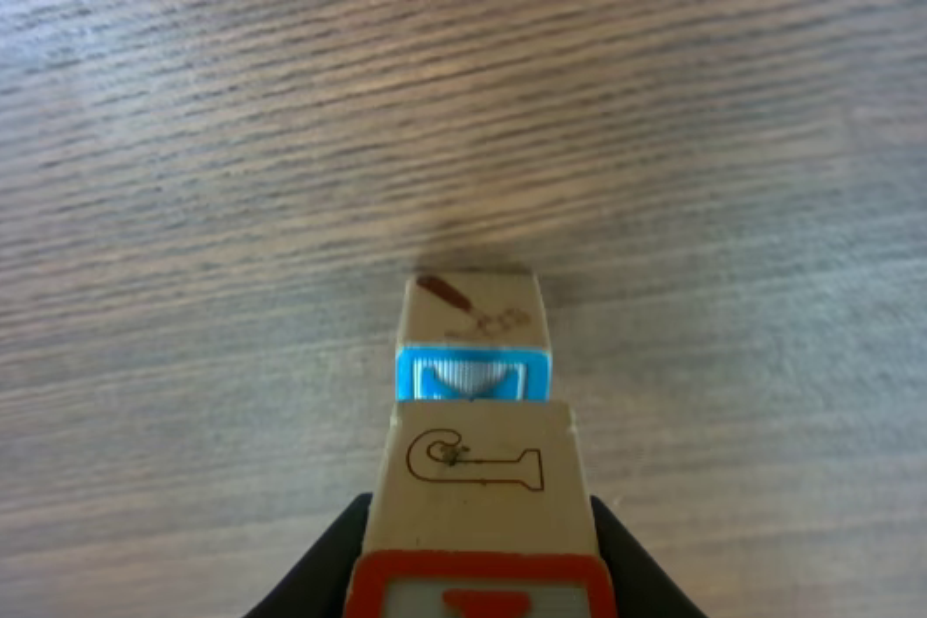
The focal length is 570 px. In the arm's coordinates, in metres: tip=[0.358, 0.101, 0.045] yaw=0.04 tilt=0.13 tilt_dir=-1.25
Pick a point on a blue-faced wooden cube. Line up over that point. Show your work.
Blue-faced wooden cube: at (473, 344)
Spot straight below the gripper: (474, 338)
Offset right in the picture: about -0.001 m
Offset up in the picture: about 0.018 m
Picture right, in the arm's axes = (cos(yaw), sin(yaw)) = (cos(0.04), sin(0.04)) = (0.999, 0.040)
Picture up, in the arm's axes = (-sin(yaw), cos(yaw)) = (-0.040, 0.999)
Move = offset right * picture right + offset up * picture up = -0.001 * (0.999, 0.040) + 0.018 * (-0.040, 0.999) = (-0.002, 0.018) m
Target = tip + move = (0.358, 0.101) + (-0.002, 0.018) = (0.356, 0.119) m
Length of the move = sqrt((-0.002)^2 + 0.018^2) = 0.018 m
Already lined up (within 0.02 m)? 0.018 < 0.02, so yes
